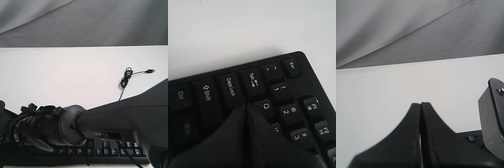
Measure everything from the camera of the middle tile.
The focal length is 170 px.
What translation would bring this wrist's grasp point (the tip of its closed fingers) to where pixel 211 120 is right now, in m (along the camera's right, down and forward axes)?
(-0.024, -0.003, 0.001)

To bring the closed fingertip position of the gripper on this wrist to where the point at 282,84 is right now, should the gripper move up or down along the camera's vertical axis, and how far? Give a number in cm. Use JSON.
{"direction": "up", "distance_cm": 2.8}

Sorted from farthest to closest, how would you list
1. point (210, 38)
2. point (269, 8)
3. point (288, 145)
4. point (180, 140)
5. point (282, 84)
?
1. point (269, 8)
2. point (210, 38)
3. point (282, 84)
4. point (180, 140)
5. point (288, 145)

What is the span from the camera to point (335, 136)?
136mm

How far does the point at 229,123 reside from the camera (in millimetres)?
89

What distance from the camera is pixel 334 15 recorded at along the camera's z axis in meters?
0.217

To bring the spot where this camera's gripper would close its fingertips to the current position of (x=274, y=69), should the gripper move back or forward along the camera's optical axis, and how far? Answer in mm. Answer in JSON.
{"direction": "forward", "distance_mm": 27}

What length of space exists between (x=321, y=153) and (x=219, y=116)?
78 millimetres

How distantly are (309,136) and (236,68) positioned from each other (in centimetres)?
7.7

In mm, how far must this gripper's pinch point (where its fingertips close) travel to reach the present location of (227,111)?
17

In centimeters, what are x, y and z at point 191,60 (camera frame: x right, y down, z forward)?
(-5.7, -2.2, 16.0)

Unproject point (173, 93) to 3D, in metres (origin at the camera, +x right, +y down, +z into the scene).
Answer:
(-0.059, 0.007, 0.127)

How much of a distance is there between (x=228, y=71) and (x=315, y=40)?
112 millimetres

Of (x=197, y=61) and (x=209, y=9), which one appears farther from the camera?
(x=209, y=9)

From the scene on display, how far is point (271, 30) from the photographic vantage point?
0.628 ft

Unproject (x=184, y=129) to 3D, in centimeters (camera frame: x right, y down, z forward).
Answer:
(-4.7, 3.1, 11.8)

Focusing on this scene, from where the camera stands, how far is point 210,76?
0.139 metres

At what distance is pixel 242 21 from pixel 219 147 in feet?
0.509

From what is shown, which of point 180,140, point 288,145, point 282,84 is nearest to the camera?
point 288,145

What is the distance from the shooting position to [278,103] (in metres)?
0.137

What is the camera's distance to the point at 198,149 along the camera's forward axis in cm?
6.2

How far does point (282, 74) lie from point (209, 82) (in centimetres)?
6.1

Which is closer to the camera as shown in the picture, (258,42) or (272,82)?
(272,82)

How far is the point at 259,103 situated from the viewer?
13.3 centimetres

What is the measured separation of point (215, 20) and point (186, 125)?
0.381 ft

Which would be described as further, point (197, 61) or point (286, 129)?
point (197, 61)

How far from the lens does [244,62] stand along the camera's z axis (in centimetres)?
17.0
